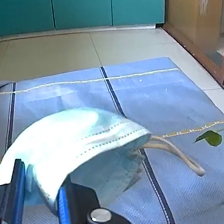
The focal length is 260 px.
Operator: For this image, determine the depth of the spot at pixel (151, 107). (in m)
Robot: Looks like 0.377 metres.
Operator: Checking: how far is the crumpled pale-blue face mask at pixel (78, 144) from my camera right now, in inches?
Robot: Roughly 4.4 inches.
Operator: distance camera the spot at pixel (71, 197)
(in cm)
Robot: I'd say 8.8 centimetres.
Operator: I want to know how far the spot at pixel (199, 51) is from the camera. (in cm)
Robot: I'd estimate 145.8 centimetres.
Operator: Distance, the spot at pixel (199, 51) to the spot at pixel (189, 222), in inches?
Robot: About 54.7 inches apart.
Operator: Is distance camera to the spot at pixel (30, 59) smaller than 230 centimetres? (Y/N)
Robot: Y
